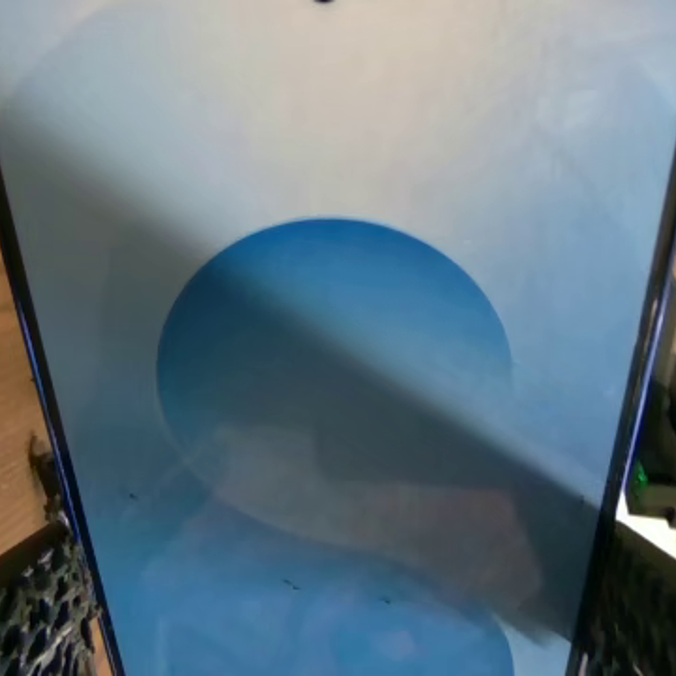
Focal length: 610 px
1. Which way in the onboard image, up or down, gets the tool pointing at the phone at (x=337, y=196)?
Up, in the image.
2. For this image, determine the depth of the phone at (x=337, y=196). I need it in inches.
2.5 inches or so.
